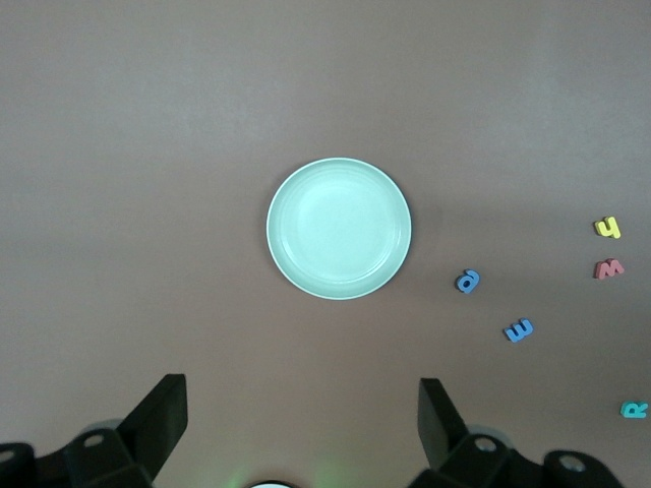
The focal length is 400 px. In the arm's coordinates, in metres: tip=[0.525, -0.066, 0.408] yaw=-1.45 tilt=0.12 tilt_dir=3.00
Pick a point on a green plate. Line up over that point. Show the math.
Green plate: pixel (338, 219)
Going straight down, the gripper lands at: (330, 234)
Gap right in the picture ≈ 0.012 m
Gap up in the picture ≈ 0.022 m
Picture right, in the arm's axes = (cos(yaw), sin(yaw)) = (cos(-1.45), sin(-1.45)) = (0.121, -0.993)
Picture up, in the arm's axes = (-sin(yaw), cos(yaw)) = (0.993, 0.121)
Move = gap right * picture right + gap up * picture up = 0.012 * (0.121, -0.993) + 0.022 * (0.993, 0.121) = (0.023, -0.009) m
Target = tip + move = (0.525, -0.066) + (0.023, -0.009) = (0.548, -0.075) m
Distance to move = sqrt(0.023^2 + (-0.009)^2) = 0.025 m
Lined up already (within 0.02 m)? 0.025 >= 0.02, so no
